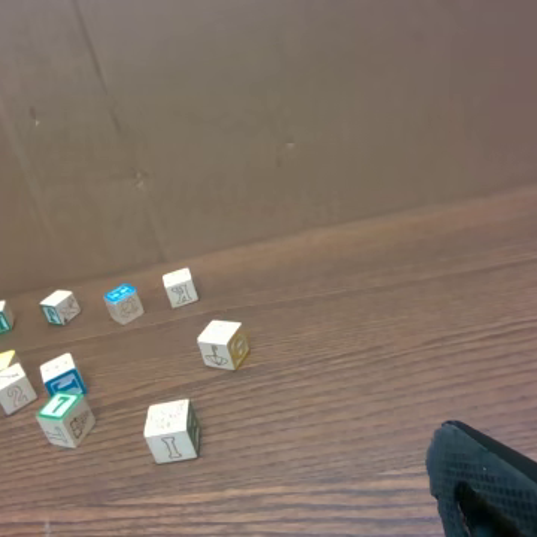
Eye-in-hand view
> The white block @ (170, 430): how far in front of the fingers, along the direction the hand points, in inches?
Approximately 7.0 inches.
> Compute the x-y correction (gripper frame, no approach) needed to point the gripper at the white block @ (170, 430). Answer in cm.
It's 2.0 centimetres left and 16.5 centimetres down.
